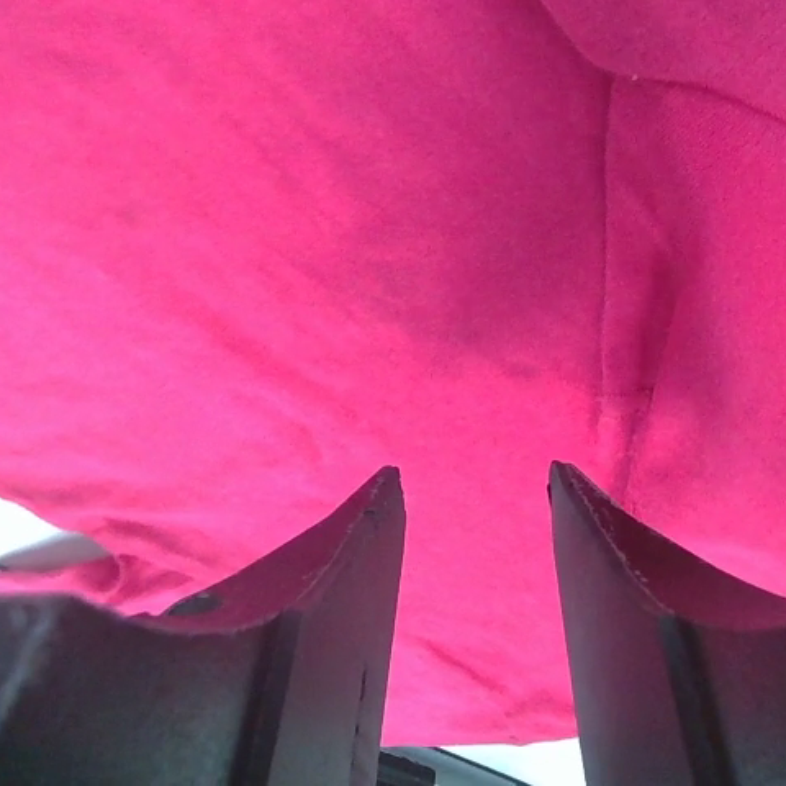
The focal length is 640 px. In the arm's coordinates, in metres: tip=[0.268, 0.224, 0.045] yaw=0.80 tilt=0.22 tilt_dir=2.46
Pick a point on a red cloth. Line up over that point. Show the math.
Red cloth: at (285, 249)
Going straight down, the gripper lands at: (479, 393)
Error right in the image ≈ -0.045 m
Error up in the image ≈ 0.042 m
Image right, in the arm's axes = (cos(yaw), sin(yaw)) = (cos(0.80), sin(0.80)) = (0.697, 0.717)
Image up, in the arm's axes = (-sin(yaw), cos(yaw)) = (-0.717, 0.697)
Move = error right · image right + error up · image up = -0.045 · (0.697, 0.717) + 0.042 · (-0.717, 0.697) = (-0.061, -0.003) m
Target = tip + move = (0.268, 0.224) + (-0.061, -0.003) = (0.207, 0.221) m
Length of the move = √((-0.061)² + (-0.003)²) = 0.061 m
Lined up already (within 0.02 m)? 0.061 ≥ 0.02, so no
